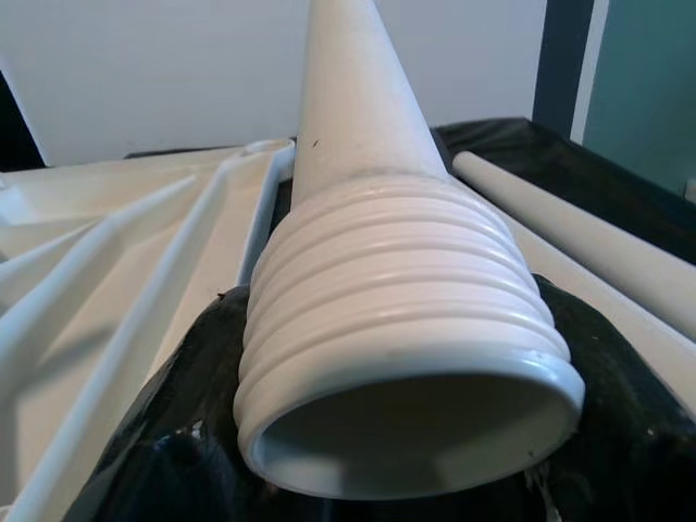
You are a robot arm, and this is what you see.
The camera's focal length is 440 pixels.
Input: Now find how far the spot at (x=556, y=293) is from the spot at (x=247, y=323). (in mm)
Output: 49mm or so.
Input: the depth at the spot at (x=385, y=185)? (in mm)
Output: Close to 64mm.
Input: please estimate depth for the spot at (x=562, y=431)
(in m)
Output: The spot at (x=562, y=431) sits about 0.061m away.
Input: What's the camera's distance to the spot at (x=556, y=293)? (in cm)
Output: About 7.1cm.
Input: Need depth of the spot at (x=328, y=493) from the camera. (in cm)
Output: Its depth is about 6.6cm.
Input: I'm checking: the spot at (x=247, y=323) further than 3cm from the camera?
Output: Yep.
